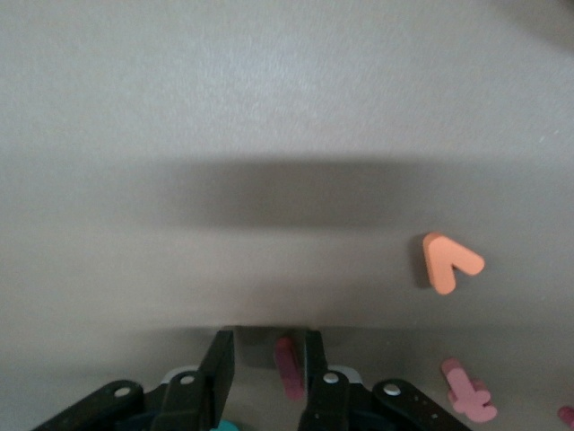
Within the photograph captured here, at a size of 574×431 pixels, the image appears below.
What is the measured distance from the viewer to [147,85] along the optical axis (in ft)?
0.445

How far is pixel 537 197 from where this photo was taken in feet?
0.473

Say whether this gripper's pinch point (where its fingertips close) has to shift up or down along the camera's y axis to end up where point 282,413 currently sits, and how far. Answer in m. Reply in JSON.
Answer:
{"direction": "down", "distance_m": 0.032}

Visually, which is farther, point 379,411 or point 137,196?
point 137,196

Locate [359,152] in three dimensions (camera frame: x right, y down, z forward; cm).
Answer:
(2.8, -2.7, 14.1)

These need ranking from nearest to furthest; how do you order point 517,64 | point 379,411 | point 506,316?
point 379,411 < point 517,64 < point 506,316

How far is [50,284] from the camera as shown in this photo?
0.506 feet

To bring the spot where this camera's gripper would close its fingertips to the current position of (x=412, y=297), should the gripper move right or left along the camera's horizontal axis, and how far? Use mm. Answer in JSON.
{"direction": "right", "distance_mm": 65}

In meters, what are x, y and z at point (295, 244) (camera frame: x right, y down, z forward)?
(0.002, 0.011, 0.150)

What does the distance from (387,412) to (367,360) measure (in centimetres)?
6.1

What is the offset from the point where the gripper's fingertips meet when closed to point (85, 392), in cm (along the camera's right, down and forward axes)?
(-8.8, 2.1, 0.2)

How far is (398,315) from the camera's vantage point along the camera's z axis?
0.156 meters

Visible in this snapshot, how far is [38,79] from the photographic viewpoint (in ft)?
0.444

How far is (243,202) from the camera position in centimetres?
14.6

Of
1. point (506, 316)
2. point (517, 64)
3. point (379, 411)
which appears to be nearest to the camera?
point (379, 411)

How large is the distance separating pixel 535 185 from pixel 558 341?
75mm

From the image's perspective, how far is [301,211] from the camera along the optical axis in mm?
146

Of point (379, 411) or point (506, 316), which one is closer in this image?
point (379, 411)

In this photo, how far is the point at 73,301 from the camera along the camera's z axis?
156 mm

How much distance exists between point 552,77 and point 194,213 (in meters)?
0.152

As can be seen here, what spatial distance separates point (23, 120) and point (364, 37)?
0.139 m

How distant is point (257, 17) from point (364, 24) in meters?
0.040

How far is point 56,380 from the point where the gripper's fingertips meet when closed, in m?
0.102

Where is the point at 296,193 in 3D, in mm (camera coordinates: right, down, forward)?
(3, -11, 145)

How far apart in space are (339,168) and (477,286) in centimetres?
8.2

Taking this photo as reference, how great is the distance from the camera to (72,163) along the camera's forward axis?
0.467 feet
